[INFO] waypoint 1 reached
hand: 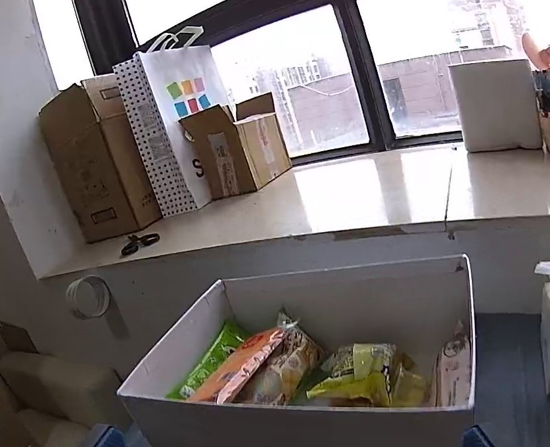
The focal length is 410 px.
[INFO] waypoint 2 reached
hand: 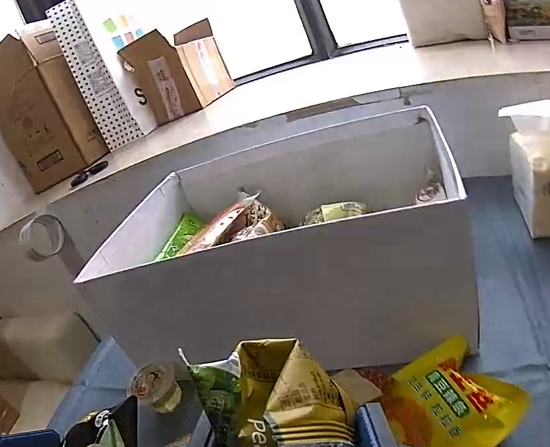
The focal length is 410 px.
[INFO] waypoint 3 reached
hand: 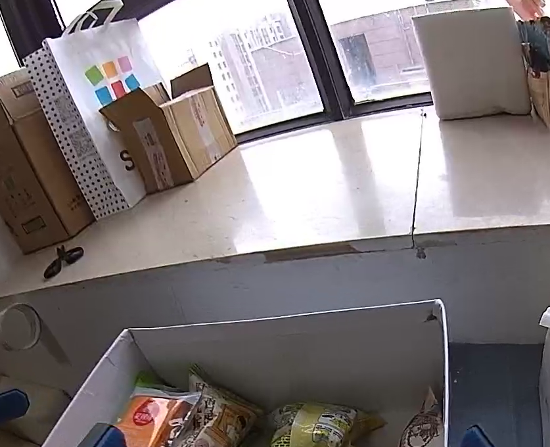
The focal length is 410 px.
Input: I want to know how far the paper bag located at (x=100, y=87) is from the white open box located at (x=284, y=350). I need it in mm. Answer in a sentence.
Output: Measured in 3D, the distance from the paper bag located at (x=100, y=87) to the white open box located at (x=284, y=350) is 703 millimetres.
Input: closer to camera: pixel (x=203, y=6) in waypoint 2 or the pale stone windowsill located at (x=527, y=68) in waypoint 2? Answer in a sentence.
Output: Of the two, pixel (x=203, y=6) in waypoint 2 and the pale stone windowsill located at (x=527, y=68) in waypoint 2, the one nearest the camera is the pale stone windowsill located at (x=527, y=68) in waypoint 2.
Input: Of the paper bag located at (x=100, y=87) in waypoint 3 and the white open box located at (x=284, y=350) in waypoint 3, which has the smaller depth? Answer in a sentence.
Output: When the paper bag located at (x=100, y=87) in waypoint 3 and the white open box located at (x=284, y=350) in waypoint 3 are compared by distance to the camera, the closer is the white open box.
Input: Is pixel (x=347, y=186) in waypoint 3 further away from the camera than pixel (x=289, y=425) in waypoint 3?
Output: Yes.
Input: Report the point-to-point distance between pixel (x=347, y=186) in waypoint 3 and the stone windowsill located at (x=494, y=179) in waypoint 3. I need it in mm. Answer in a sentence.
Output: The distance from pixel (x=347, y=186) in waypoint 3 to the stone windowsill located at (x=494, y=179) in waypoint 3 is 169 millimetres.
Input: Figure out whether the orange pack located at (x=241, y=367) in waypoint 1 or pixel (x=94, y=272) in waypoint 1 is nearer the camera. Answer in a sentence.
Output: Between pixel (x=94, y=272) in waypoint 1 and the orange pack located at (x=241, y=367) in waypoint 1, the one closer to the camera is the orange pack located at (x=241, y=367) in waypoint 1.
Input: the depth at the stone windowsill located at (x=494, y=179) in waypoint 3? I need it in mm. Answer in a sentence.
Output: Along the camera's viewing axis, the stone windowsill located at (x=494, y=179) in waypoint 3 is 371 millimetres out.
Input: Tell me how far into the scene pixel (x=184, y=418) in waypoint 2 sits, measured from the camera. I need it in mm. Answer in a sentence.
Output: Relative to the camera, pixel (x=184, y=418) in waypoint 2 sits at a depth of 287 millimetres.
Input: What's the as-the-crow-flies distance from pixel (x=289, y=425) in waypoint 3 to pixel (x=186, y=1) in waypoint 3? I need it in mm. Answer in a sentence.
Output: Measured in 3D, the distance from pixel (x=289, y=425) in waypoint 3 to pixel (x=186, y=1) in waypoint 3 is 931 millimetres.
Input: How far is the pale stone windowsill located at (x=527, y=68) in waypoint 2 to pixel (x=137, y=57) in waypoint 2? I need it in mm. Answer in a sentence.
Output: The actual distance between the pale stone windowsill located at (x=527, y=68) in waypoint 2 and pixel (x=137, y=57) in waypoint 2 is close to 755 millimetres.
